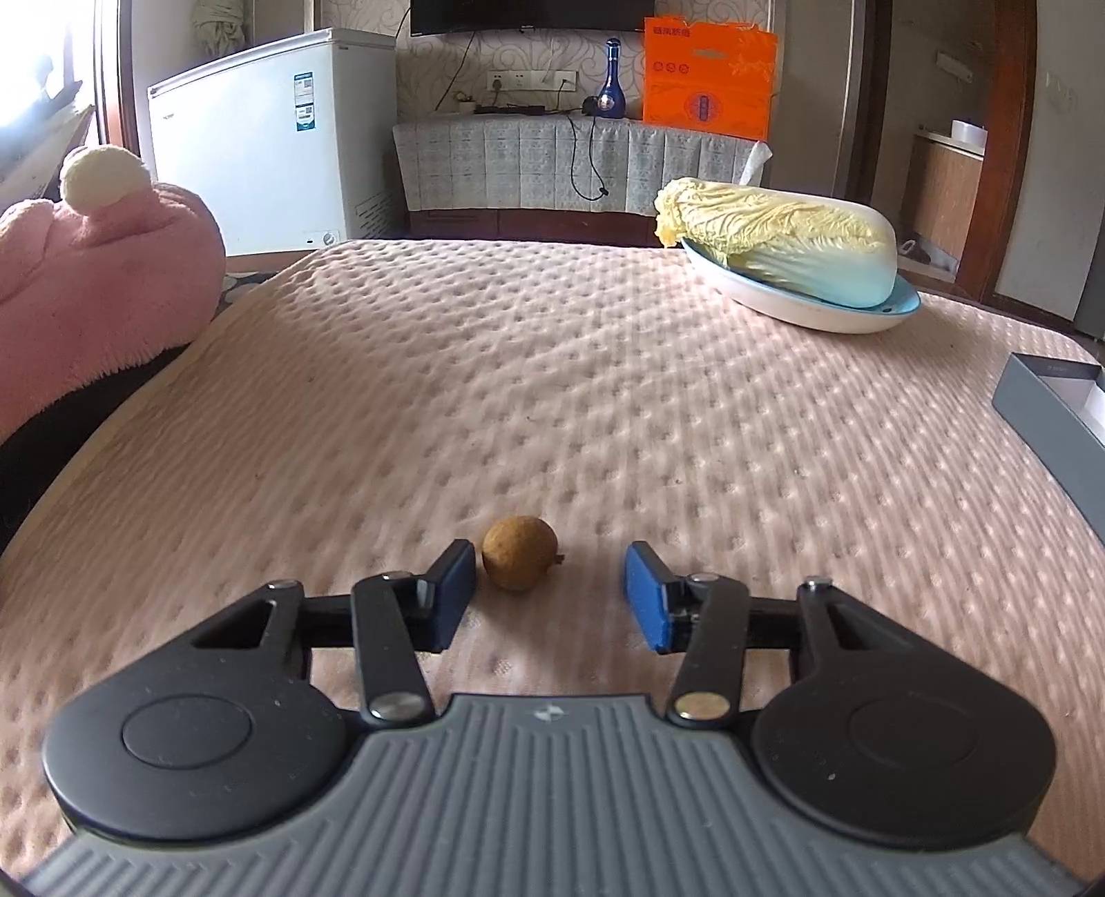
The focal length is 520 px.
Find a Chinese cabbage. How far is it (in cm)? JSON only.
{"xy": [780, 238], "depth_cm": 33.4}
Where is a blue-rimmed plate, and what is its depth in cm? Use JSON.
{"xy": [829, 310], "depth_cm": 29.4}
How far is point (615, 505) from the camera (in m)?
0.197
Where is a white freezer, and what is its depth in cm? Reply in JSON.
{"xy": [270, 139], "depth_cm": 129.2}
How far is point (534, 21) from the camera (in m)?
1.477
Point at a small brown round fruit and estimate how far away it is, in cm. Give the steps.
Location: (519, 563)
Endpoints: (508, 516), (532, 589)
Size in the image = √((532 − 508)² + (589 − 516)²) = 77 px
Physical size ≈ 2.5 cm
Depth = focal length × physical size ÷ size in the image = 520 × 2.5 ÷ 77 = 16.9 cm
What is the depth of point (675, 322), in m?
0.326
